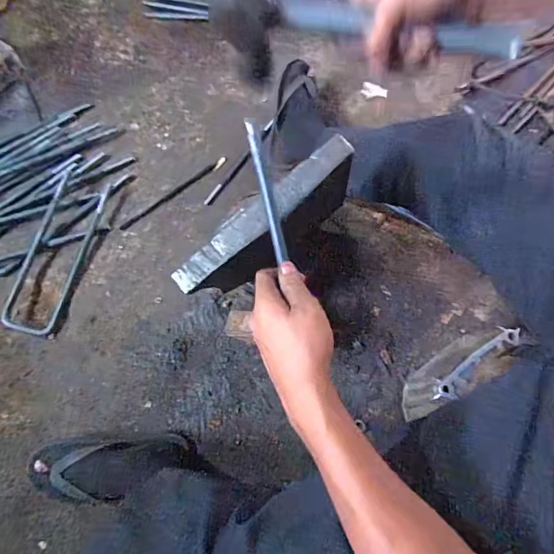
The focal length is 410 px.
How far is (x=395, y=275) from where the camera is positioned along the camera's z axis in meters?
0.912

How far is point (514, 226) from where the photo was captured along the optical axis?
88.2 cm

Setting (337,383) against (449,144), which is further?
(449,144)

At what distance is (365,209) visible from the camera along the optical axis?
94.0 cm

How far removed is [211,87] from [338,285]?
0.626 metres

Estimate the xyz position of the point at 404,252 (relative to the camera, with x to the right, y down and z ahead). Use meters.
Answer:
(0.286, -0.056, 0.922)

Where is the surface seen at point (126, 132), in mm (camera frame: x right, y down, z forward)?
(-373, -361, 1040)

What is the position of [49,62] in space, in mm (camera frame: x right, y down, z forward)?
(-608, -572, 1119)

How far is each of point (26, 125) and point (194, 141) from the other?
0.416 metres

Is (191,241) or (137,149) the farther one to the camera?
(137,149)

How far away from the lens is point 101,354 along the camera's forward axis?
2.778 ft

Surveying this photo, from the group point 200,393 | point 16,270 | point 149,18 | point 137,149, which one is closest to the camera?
point 200,393

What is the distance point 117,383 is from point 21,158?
60.5 centimetres

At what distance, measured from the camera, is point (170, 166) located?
1.006 m

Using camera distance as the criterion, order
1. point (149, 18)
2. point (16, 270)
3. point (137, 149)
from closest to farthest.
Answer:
point (16, 270) → point (137, 149) → point (149, 18)

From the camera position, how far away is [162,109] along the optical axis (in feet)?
3.508

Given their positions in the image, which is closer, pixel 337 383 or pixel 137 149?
pixel 337 383

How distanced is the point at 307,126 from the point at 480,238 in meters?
0.469

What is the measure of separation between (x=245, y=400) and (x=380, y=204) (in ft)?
1.690

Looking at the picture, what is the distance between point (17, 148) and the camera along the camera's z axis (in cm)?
101.4

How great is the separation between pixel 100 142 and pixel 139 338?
50.8cm

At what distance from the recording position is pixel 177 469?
2.440 feet

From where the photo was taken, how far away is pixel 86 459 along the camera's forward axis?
0.727m
